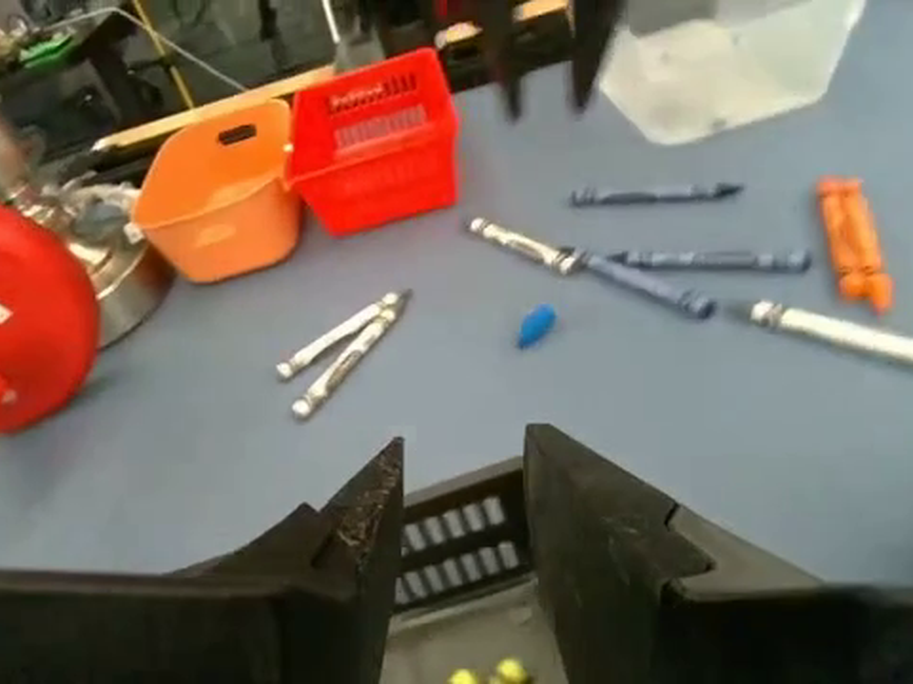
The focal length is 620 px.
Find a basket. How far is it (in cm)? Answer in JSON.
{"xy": [215, 209], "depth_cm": 37.7}
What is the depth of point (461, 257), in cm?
37.0
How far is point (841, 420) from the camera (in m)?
0.23
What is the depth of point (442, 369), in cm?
31.1
